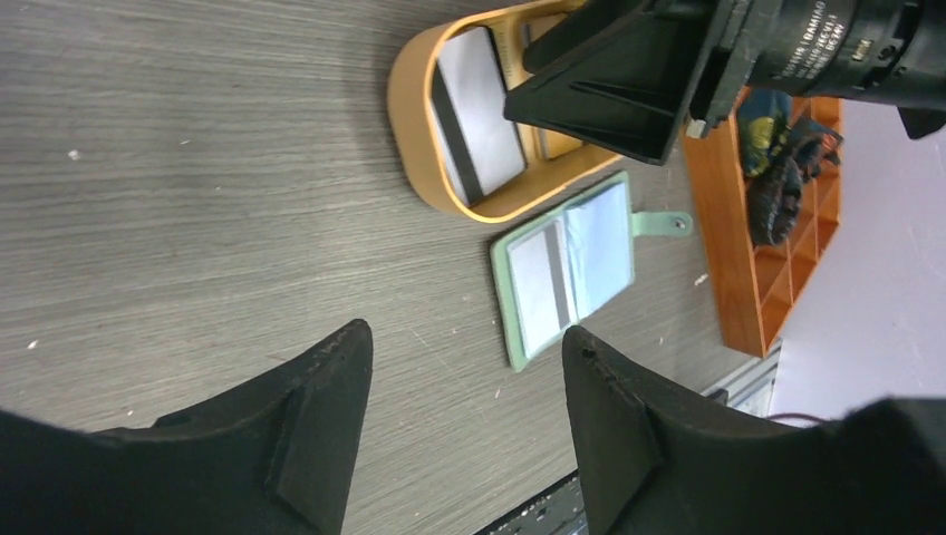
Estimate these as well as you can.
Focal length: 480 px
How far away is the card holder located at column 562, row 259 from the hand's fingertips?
22.1 centimeters
